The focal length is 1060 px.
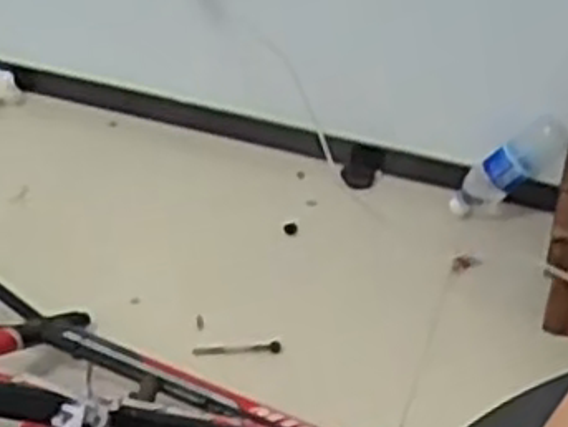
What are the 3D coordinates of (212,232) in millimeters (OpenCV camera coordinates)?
(-104, 28, 1560)

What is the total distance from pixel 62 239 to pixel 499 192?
660 mm

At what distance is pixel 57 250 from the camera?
154.0 cm

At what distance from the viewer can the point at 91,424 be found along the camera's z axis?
113.4 cm

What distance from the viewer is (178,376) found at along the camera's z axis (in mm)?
1323

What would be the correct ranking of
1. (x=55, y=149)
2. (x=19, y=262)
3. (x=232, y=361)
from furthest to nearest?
(x=55, y=149)
(x=19, y=262)
(x=232, y=361)

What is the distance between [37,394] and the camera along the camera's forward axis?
3.826ft

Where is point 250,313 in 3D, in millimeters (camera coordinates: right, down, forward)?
(-46, 139, 1461)

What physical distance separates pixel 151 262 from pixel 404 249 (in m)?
0.37

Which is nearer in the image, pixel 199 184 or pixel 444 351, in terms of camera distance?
pixel 444 351

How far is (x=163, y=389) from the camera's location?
1282 mm

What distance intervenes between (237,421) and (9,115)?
77.7 centimetres

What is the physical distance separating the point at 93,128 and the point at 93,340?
518 millimetres

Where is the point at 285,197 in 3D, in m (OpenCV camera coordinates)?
(0.003, -0.024, 1.635)

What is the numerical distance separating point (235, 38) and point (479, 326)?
0.59 m

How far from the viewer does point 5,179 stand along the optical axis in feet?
5.32

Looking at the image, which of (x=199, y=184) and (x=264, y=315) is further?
(x=199, y=184)

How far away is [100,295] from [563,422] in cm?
117.5

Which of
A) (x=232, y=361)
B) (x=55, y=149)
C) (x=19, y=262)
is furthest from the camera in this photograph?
(x=55, y=149)

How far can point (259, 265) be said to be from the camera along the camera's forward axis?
60.59 inches

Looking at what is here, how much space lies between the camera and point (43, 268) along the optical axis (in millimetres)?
1526

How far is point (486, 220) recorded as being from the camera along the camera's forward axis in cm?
161.7

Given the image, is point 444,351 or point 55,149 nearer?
point 444,351
